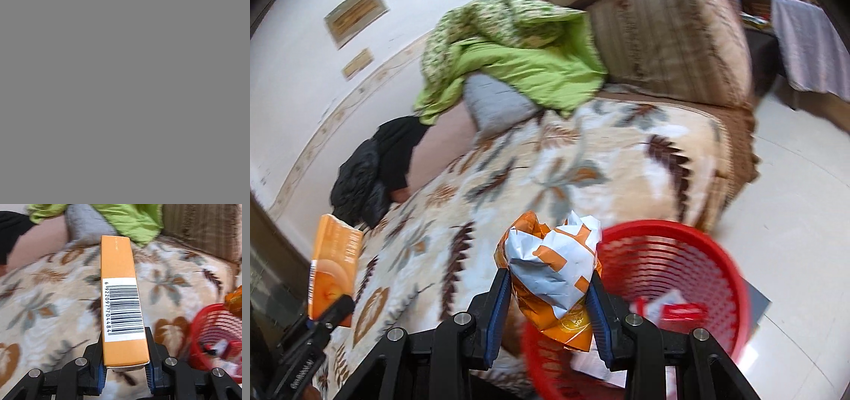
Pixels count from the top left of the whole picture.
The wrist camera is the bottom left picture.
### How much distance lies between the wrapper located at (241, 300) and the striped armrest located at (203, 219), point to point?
Approx. 549 millimeters

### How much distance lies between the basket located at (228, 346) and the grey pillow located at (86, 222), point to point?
Approx. 753 millimeters

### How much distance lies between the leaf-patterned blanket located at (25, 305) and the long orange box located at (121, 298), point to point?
Approx. 395 millimeters

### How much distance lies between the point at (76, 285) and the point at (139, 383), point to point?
Approx. 321 millimeters

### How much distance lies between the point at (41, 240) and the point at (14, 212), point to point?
Approx. 333 millimeters

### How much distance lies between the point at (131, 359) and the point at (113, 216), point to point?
Approx. 778 millimeters

